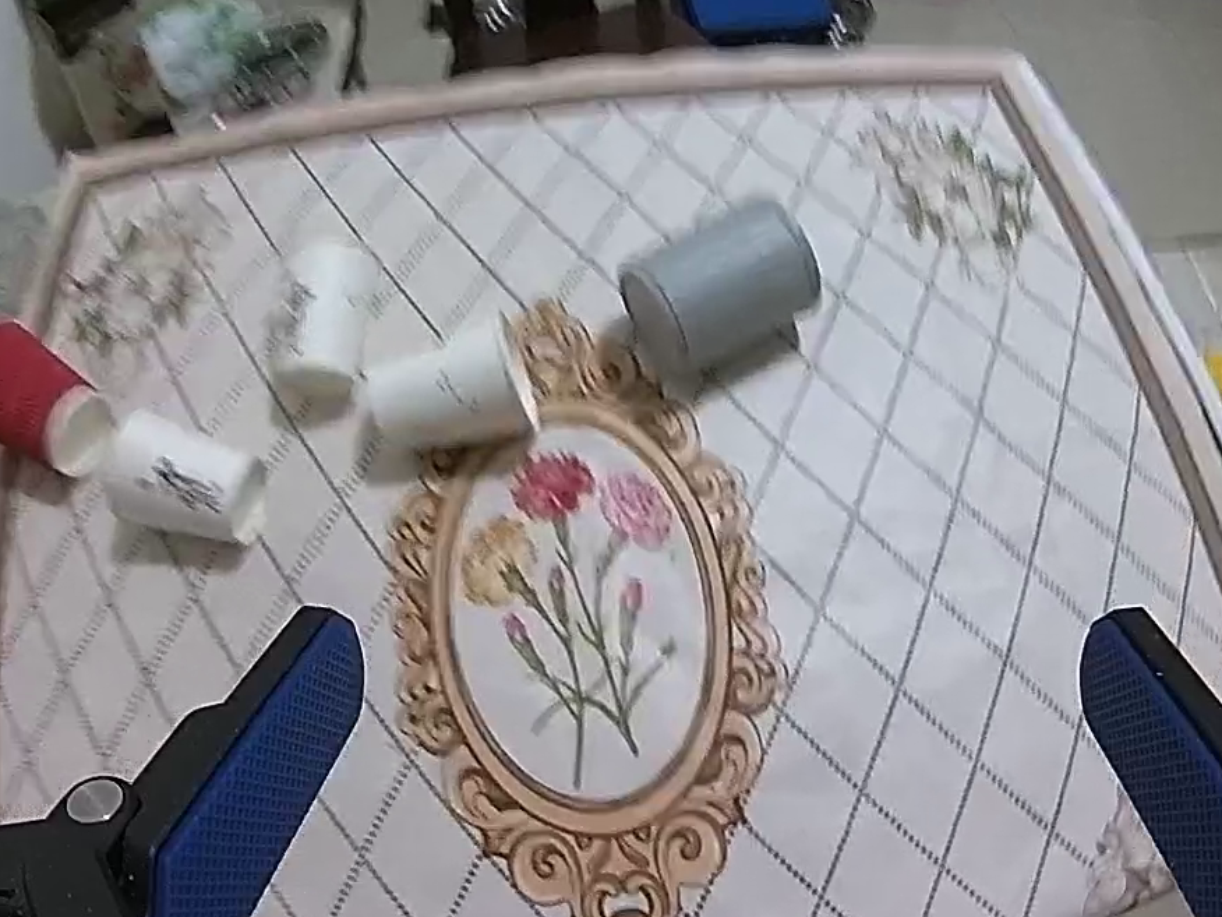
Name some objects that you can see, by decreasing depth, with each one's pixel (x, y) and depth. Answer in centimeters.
1. gray cylindrical container: [706, 296], 48.7 cm
2. white paper cup: [318, 327], 47.6 cm
3. white paper cup: [474, 388], 45.7 cm
4. white paper cup: [80, 430], 44.9 cm
5. white paper cup: [158, 473], 40.9 cm

